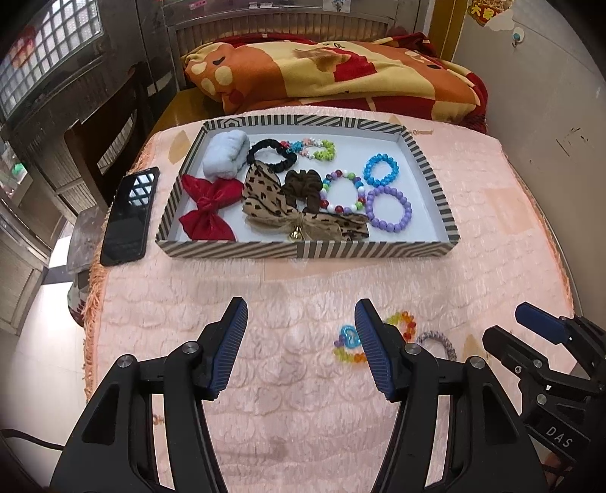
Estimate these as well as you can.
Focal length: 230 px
Range to the point at <281, 106>? Answer in cm. Answer: Approximately 34.7cm
Quick one: depth of the point at <369, 57>? Answer in cm. Answer: Approximately 32.4cm
What's nearer the camera in this picture, the point at <119, 206> or the point at <152, 317>? Answer: The point at <152, 317>
What is the depth value of the point at <250, 317>? Answer in cm. Answer: Approximately 20.7cm
